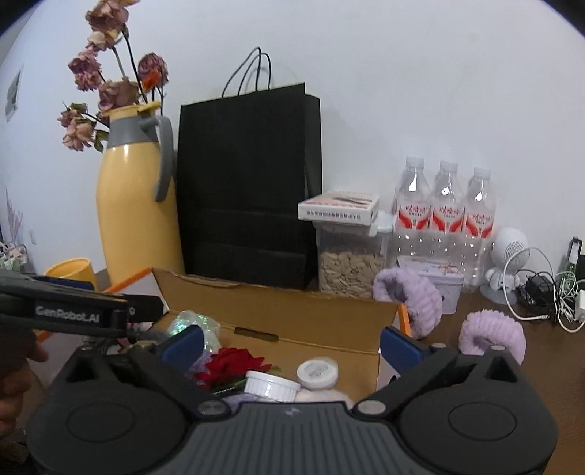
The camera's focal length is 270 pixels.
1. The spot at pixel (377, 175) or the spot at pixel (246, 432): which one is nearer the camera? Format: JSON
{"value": "spot at pixel (246, 432)"}
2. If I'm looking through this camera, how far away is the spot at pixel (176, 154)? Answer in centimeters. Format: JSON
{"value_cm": 47.7}
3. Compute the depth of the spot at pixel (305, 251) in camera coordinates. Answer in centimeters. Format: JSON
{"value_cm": 42.2}
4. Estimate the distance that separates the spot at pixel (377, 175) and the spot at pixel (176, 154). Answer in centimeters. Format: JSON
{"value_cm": 39.2}
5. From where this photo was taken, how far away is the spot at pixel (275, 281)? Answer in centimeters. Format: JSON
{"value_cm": 45.3}
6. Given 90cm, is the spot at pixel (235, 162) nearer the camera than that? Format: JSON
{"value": true}
